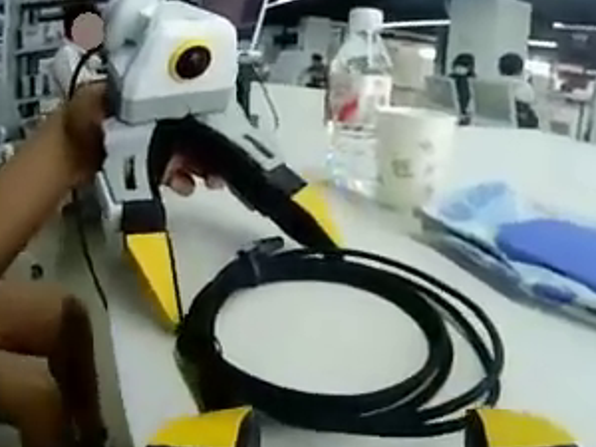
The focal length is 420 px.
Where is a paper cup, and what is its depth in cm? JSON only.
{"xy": [410, 153], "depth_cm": 34.0}
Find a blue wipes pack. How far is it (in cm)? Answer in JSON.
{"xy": [565, 263], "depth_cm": 24.5}
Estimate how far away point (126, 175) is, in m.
0.204
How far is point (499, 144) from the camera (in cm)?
80.8
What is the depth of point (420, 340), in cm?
19.2
